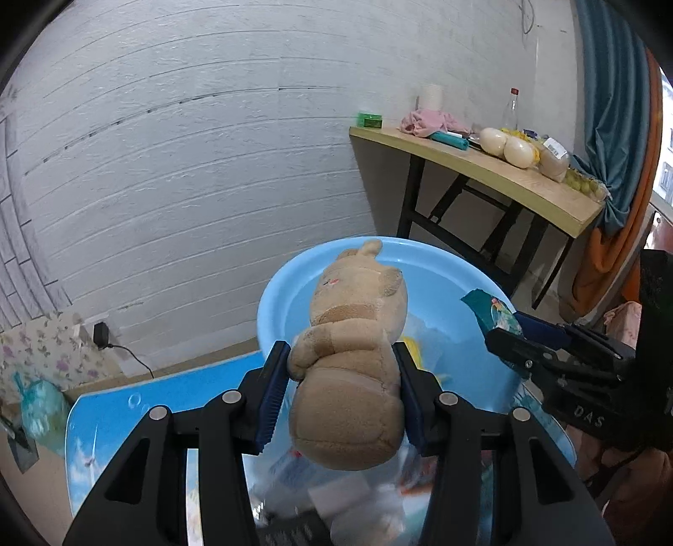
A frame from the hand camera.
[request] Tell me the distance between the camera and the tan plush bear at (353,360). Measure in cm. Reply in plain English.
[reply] Depth: 9 centimeters.
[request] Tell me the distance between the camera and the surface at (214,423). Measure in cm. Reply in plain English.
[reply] Depth: 6 centimeters.
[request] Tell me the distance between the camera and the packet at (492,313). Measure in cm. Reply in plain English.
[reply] Depth: 17 centimeters.
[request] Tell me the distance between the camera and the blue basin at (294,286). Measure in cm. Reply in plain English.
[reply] Depth: 27 centimeters.
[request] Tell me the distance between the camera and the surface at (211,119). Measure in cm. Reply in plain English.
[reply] Depth: 43 centimeters.
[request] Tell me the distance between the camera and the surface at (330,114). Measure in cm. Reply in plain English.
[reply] Depth: 55 centimeters.
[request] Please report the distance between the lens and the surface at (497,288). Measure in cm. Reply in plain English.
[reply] Approximately 25 centimeters.
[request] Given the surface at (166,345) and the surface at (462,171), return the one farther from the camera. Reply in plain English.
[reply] The surface at (166,345) is deeper.
